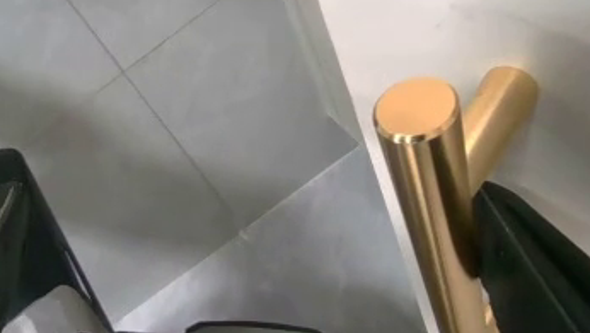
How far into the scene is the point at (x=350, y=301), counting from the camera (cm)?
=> 93.7 cm
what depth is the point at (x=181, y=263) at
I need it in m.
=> 1.013 m
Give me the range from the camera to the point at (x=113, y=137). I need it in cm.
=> 77.5 cm
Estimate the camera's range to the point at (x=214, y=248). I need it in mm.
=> 1039 mm
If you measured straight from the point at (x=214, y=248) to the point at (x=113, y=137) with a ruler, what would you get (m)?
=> 0.346 m
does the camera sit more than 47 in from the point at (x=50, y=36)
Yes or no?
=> no
